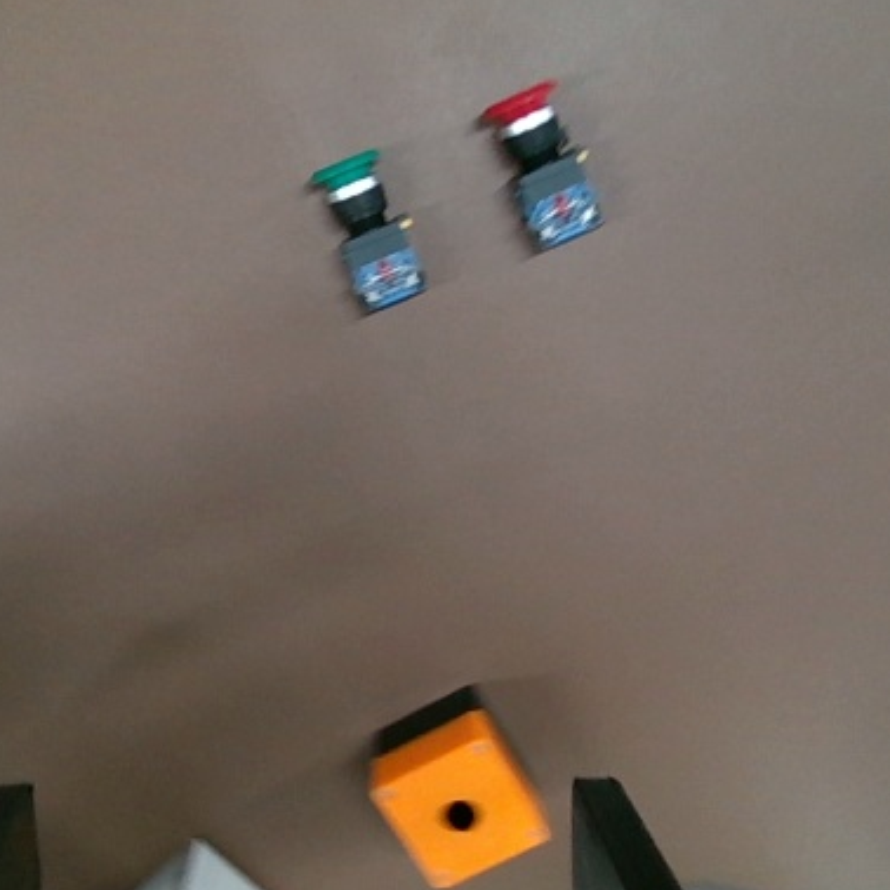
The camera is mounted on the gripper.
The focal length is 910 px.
true width of the orange box	81 mm
measured depth of the orange box	520 mm
